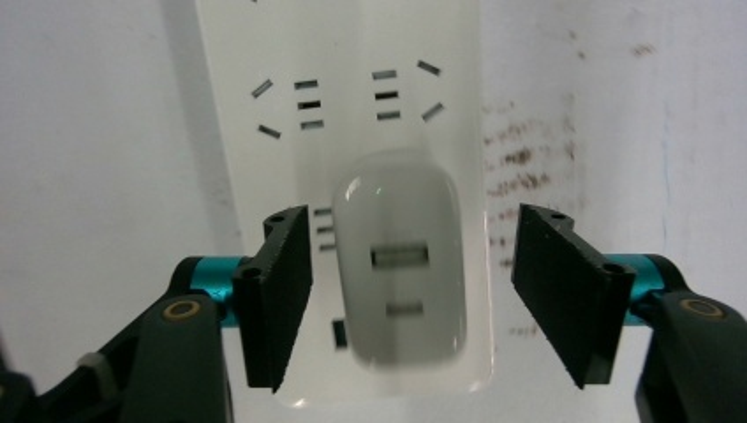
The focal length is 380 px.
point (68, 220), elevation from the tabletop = 0.0 cm.
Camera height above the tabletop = 15.7 cm.
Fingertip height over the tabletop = 4.8 cm.
